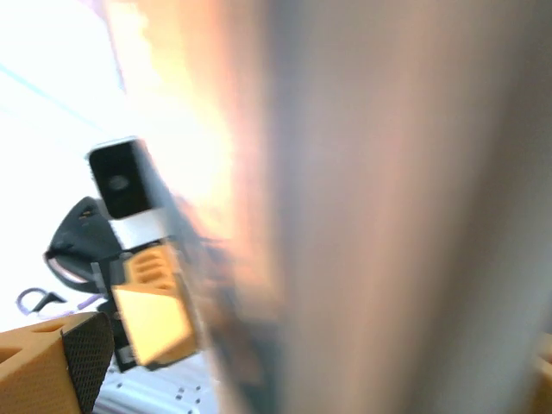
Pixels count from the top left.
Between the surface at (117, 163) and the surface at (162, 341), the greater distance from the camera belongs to the surface at (117, 163).
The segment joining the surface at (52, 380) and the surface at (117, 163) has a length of 5.0 inches.
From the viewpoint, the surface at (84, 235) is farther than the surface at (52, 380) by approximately 6.8 inches.
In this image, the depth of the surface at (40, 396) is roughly 2.7 inches.
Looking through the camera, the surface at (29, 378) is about 2.6 inches away.
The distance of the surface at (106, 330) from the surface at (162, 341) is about 1.3 inches.
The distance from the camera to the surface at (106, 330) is 3.6 inches.
